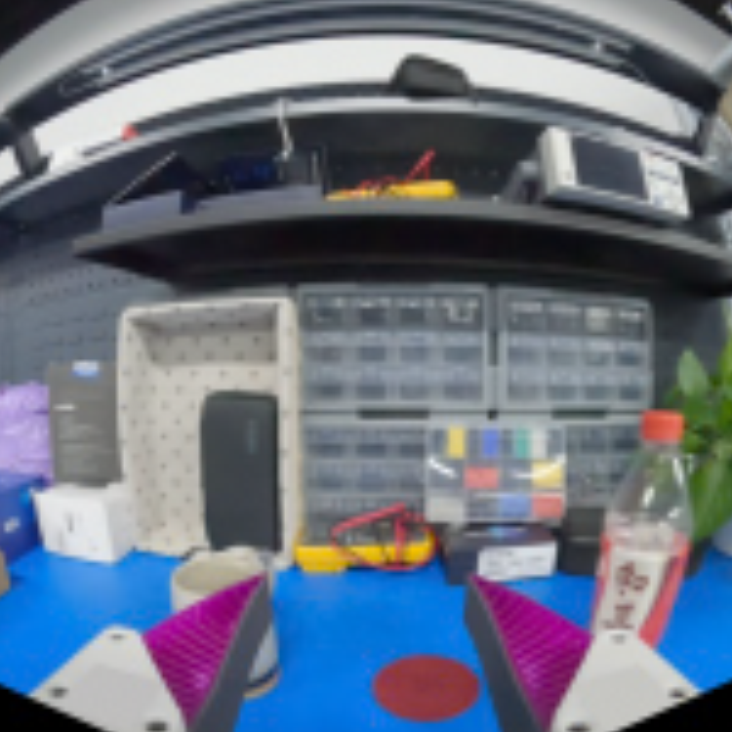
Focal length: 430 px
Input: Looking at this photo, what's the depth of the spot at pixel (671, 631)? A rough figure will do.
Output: 28 cm
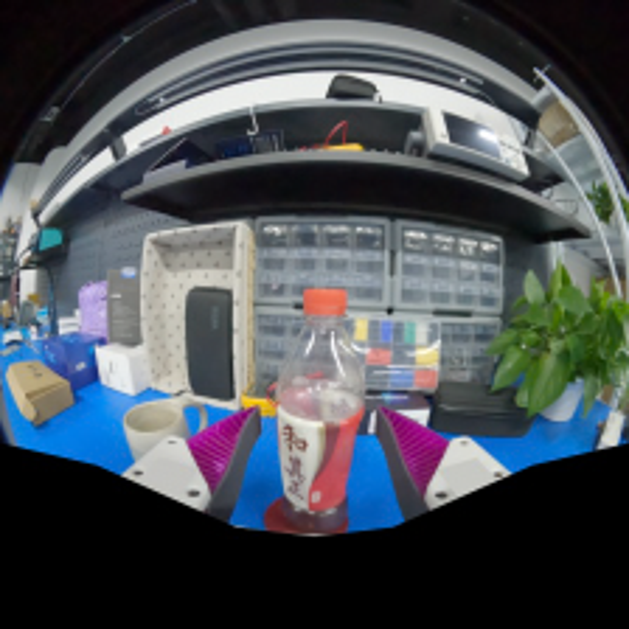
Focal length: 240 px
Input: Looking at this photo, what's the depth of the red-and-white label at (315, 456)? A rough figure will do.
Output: 14 cm
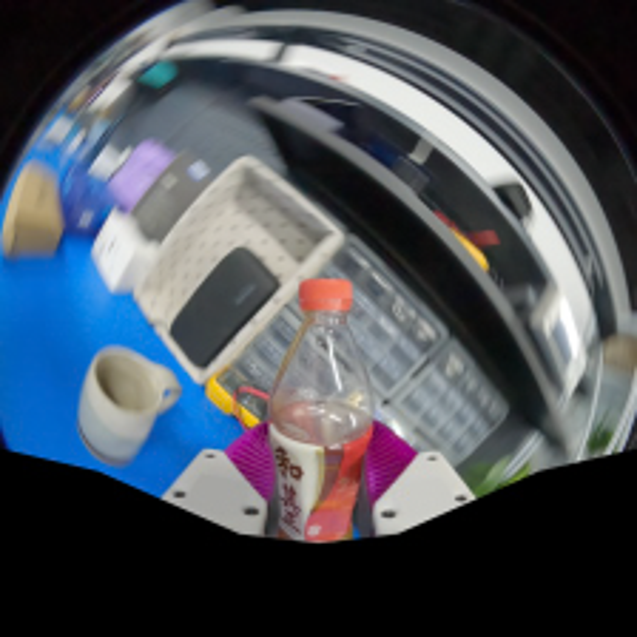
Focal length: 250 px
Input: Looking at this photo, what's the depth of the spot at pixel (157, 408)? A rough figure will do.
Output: 16 cm
